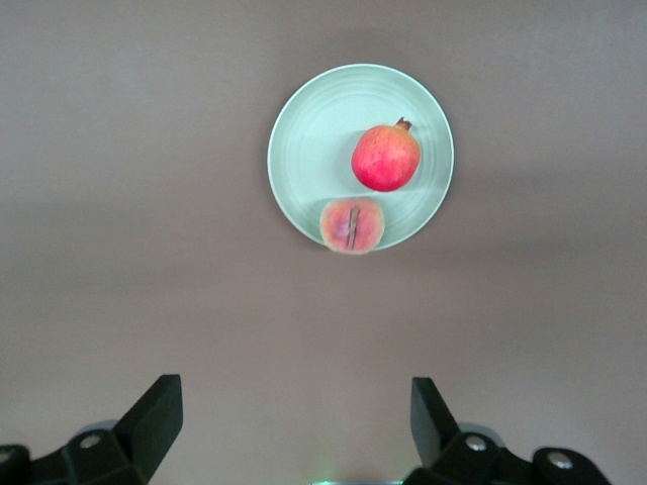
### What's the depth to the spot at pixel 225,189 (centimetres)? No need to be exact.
51 centimetres

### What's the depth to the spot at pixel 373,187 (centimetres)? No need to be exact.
44 centimetres

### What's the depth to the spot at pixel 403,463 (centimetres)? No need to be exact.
63 centimetres

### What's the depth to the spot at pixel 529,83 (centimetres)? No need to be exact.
46 centimetres

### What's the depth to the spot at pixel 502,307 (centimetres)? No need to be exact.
54 centimetres

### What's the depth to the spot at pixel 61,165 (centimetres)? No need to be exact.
50 centimetres

